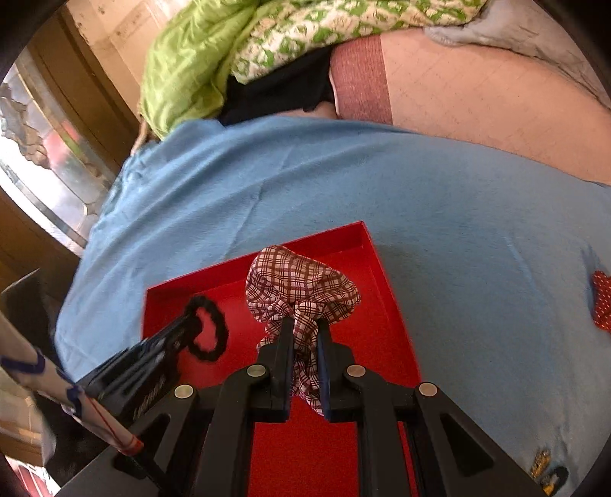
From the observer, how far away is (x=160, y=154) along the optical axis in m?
0.409

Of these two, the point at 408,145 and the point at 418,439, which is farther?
the point at 408,145

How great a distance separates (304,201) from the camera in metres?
0.272

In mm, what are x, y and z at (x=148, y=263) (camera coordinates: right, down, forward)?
(-212, -1, 276)

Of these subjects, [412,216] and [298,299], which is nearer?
[298,299]

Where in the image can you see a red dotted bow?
(603,301)

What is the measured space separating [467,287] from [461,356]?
63mm

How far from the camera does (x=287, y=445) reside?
147 mm

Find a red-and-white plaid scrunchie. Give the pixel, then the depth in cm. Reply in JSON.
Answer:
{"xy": [301, 287], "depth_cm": 12.6}

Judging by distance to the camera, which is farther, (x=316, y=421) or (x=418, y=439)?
(x=316, y=421)

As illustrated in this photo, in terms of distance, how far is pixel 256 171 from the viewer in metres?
0.314

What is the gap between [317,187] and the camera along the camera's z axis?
27.9cm

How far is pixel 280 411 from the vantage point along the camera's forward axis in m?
0.061

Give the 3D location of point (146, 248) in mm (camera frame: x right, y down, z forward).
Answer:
(-223, -21, 284)

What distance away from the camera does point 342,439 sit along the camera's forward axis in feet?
0.464

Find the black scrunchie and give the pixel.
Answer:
[214,332]

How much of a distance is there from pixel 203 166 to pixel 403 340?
35.4 cm

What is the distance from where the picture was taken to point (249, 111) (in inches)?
15.25

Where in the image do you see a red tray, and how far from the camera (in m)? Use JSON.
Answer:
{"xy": [386, 321], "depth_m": 0.180}

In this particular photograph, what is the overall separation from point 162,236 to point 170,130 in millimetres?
304

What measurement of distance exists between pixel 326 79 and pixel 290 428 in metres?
0.518
